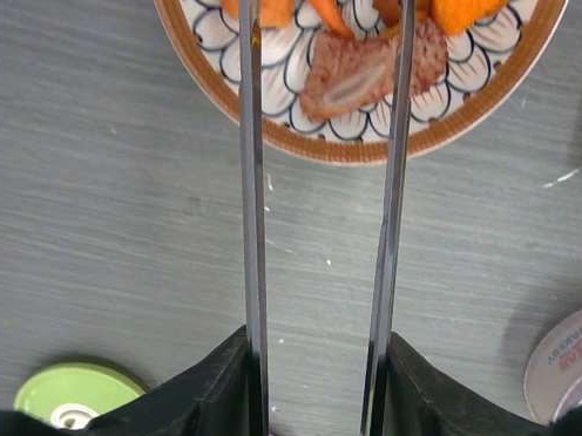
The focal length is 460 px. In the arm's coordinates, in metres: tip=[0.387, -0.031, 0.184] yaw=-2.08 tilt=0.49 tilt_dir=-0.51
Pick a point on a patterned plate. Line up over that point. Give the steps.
Patterned plate: at (495, 53)
Where the gripper would land: (318, 212)
Offset right in the picture ≈ 0.093 m
Offset up in the picture ≈ 0.094 m
Picture right, in the arm's axes = (cos(yaw), sin(yaw)) = (cos(-2.08), sin(-2.08)) = (-0.487, -0.873)
Picture up, in the arm's axes = (-sin(yaw), cos(yaw)) = (0.873, -0.487)
Move = offset right · picture right + offset up · picture up = 0.093 · (-0.487, -0.873) + 0.094 · (0.873, -0.487) = (0.037, -0.127) m
Target = tip + move = (0.387, -0.031) + (0.037, -0.127) = (0.424, -0.158) m
Length of the move = √(0.037² + (-0.127)²) = 0.132 m
Lined up before moving (within 0.02 m)? 0.132 ≥ 0.02, so no
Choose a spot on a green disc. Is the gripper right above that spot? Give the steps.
Green disc: at (66, 395)
Where the gripper would land: (318, 212)
Offset right in the picture ≈ -0.194 m
Offset up in the picture ≈ -0.145 m
Picture right, in the arm's axes = (cos(yaw), sin(yaw)) = (cos(-2.08), sin(-2.08)) = (-0.487, -0.873)
Picture up, in the arm's axes = (-sin(yaw), cos(yaw)) = (0.873, -0.487)
Move = offset right · picture right + offset up · picture up = -0.194 · (-0.487, -0.873) + (-0.145) · (0.873, -0.487) = (-0.032, 0.240) m
Target = tip + move = (0.387, -0.031) + (-0.032, 0.240) = (0.355, 0.209) m
Length of the move = √((-0.032)² + 0.240²) = 0.242 m
Lined up (within 0.02 m)? 0.242 ≥ 0.02, so no
